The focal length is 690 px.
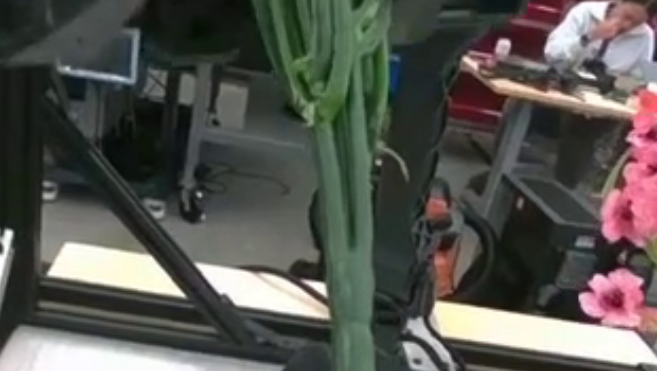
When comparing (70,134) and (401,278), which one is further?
(401,278)

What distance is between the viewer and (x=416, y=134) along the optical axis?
568 millimetres

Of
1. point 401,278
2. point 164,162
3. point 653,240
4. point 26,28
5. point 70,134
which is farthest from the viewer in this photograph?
point 164,162

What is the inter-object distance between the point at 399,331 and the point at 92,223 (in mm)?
2179

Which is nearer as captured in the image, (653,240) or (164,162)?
(653,240)

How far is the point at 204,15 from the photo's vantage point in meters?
0.174

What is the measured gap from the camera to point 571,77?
3272mm

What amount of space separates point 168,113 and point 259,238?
0.633 meters

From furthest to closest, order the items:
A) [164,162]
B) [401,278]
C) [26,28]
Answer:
[164,162] → [401,278] → [26,28]

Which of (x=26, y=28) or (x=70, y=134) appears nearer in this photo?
(x=26, y=28)

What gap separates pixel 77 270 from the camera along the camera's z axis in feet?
2.446

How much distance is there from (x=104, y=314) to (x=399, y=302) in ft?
0.971

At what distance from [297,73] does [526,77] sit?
3.333 metres

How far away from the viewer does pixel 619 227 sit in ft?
1.186

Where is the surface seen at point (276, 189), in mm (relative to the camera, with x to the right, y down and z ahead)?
(-254, 25, 3278)

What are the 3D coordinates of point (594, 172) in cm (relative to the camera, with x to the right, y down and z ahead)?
(127.3, -5.3, 342.3)

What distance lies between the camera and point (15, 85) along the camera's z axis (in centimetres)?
54.9

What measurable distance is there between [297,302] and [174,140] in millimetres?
2174

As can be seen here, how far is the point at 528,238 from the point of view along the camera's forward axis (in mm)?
2437

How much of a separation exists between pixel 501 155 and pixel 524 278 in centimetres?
103.9

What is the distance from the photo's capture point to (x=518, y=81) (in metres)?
3.236

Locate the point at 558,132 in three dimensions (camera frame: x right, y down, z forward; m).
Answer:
(1.100, -0.247, 3.434)

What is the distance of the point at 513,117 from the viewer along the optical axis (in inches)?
129.22
